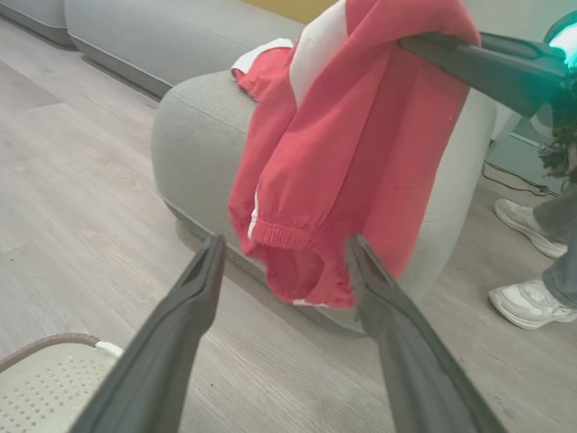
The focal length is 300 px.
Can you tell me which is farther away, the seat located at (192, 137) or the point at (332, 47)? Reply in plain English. I think the seat located at (192, 137).
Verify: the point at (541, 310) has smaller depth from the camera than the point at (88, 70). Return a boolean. true
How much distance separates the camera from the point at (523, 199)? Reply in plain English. Looks like 1234 mm.
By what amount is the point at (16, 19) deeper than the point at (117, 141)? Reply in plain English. 638 mm farther.
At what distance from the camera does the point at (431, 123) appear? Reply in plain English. About 178 mm.
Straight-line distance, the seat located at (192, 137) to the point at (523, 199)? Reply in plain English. roughly 1371 mm
